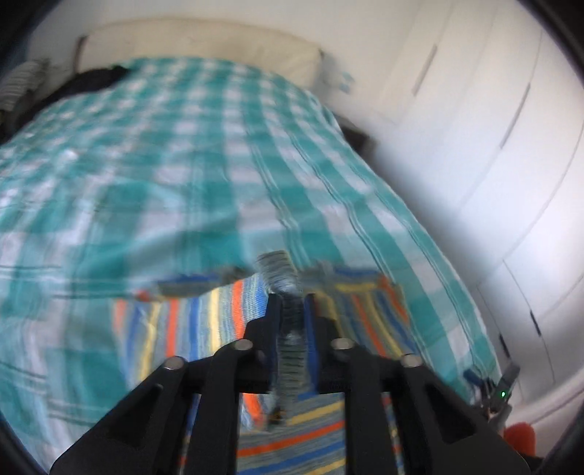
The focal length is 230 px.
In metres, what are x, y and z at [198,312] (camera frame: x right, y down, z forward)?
(-0.109, 0.086, 0.245)

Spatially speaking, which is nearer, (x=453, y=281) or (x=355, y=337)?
(x=355, y=337)

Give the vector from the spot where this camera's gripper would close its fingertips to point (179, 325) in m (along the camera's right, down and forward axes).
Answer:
(-0.128, 0.064, 0.096)

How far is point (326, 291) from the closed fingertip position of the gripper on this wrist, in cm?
21.1

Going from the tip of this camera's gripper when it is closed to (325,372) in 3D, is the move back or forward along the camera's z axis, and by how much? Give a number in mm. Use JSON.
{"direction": "back", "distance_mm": 65}

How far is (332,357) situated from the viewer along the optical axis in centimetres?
7.1

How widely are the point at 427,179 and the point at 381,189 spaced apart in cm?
79.8

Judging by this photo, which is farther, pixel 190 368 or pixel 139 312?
pixel 139 312

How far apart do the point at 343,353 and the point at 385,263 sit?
0.394 m

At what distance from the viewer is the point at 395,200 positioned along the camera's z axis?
0.653m

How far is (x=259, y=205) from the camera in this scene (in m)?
0.424

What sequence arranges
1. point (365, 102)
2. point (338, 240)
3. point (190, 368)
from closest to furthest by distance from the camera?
point (190, 368) → point (338, 240) → point (365, 102)

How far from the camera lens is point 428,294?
398 millimetres

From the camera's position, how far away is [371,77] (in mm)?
1388

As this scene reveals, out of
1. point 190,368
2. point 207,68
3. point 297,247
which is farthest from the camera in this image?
point 207,68

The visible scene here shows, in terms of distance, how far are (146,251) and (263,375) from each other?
0.286 m

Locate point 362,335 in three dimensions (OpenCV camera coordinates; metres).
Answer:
(0.108, 0.139, 0.299)

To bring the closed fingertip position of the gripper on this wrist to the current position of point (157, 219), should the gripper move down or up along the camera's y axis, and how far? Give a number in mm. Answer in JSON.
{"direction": "up", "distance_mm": 71}

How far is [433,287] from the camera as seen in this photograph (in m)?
0.416

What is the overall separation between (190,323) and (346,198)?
0.459m

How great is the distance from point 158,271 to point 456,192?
54.51 inches

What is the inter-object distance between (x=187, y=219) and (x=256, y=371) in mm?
322

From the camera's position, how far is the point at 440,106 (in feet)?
3.309

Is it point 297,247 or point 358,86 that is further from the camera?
point 358,86

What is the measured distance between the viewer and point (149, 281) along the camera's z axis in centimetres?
25.3

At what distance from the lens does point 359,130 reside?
1423 millimetres

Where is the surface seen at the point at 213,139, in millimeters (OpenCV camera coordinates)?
(-234, -315, 619)
